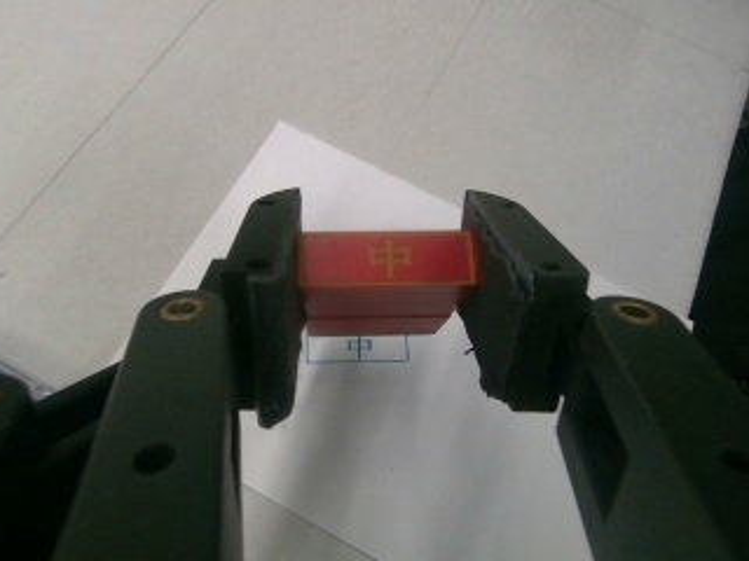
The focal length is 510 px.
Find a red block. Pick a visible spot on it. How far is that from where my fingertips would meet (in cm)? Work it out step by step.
Where the fingertips would meet: at (369, 258), depth ≈ 10.8 cm
Red block: at (385, 281), depth ≈ 8.2 cm
Ahead = object depth − fingertip depth = 8.2 − 10.8 = -2.6 cm
Right of the fingertips ≈ 0.1 cm
Down from the fingertips ≈ 0.5 cm
Distance = √(ahead² + right² + down²) = √((-2.6)² + 0.1² + 0.5²) = 2.6 cm
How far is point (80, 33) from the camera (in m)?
0.184
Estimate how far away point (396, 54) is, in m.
0.190
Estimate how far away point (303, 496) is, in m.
0.134
